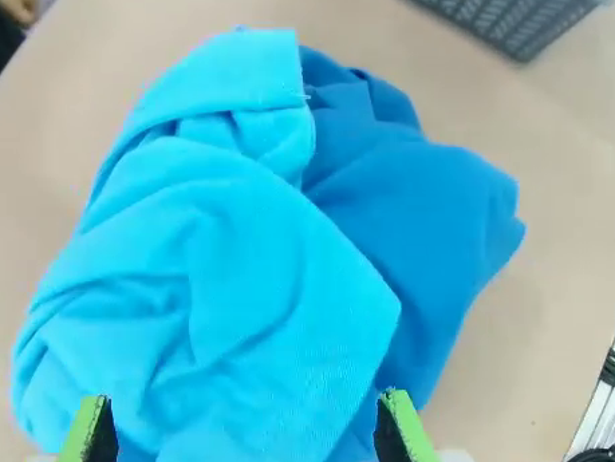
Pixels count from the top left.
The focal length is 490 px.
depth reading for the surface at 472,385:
0.356 metres.
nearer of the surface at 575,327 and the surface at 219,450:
The surface at 219,450.
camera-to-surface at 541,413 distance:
0.359 metres.
